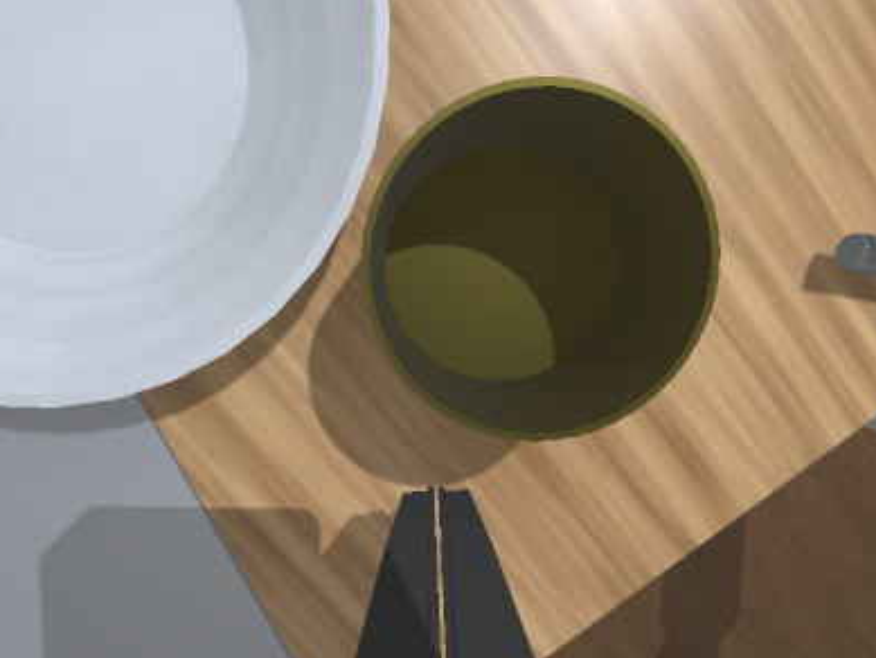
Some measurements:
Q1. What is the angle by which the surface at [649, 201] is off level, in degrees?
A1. 90

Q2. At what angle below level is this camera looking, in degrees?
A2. 83

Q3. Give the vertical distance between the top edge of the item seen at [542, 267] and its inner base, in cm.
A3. 4

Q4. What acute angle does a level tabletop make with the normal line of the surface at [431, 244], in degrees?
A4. 90

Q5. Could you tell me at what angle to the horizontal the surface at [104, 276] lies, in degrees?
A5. 26

